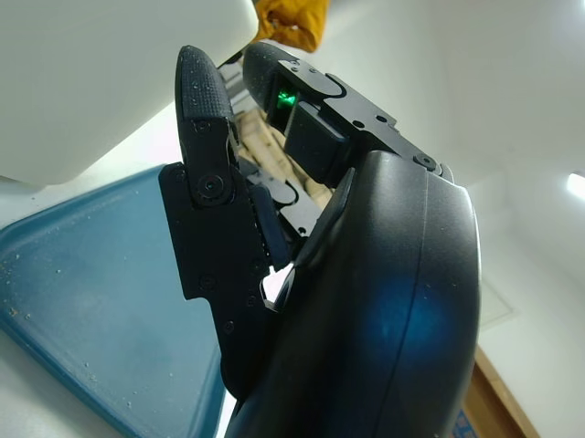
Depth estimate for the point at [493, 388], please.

Close to 2536 mm.

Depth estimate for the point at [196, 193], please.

Close to 75 mm.

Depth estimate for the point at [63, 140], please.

Close to 156 mm.

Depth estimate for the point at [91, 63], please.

Close to 131 mm.

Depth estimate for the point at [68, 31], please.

Close to 116 mm.

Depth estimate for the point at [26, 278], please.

Close to 145 mm.

